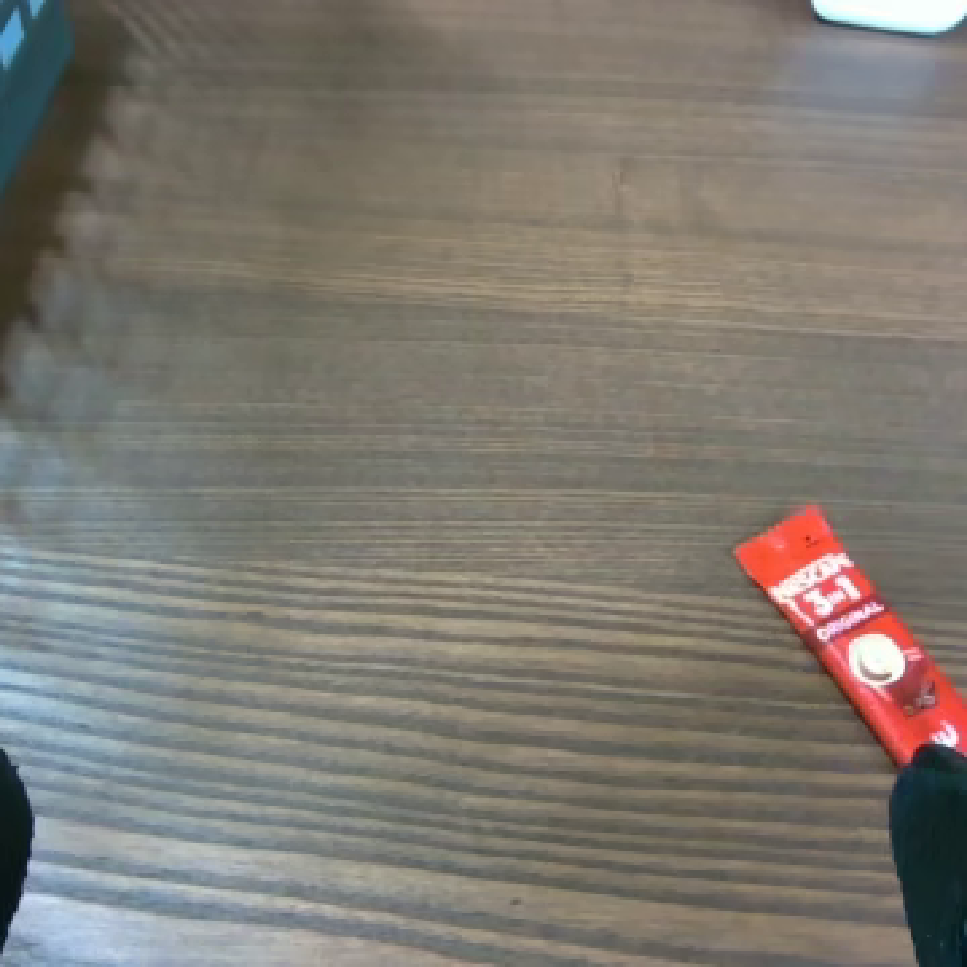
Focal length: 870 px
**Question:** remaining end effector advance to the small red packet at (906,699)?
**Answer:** 5.4 inches

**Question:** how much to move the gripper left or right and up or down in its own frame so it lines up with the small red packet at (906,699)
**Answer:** 5.3 inches right, 4.0 inches down

